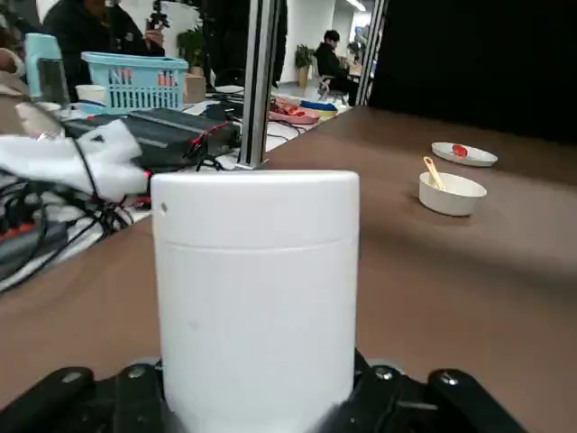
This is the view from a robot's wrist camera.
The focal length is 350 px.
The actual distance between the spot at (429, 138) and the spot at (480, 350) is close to 1023 millimeters.
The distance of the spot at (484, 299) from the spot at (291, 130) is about 816 millimeters.
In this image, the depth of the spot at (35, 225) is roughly 395 millimeters.
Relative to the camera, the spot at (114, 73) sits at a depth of 950 millimeters.
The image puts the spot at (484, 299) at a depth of 413 millimeters.
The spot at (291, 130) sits 1098 millimeters from the camera.
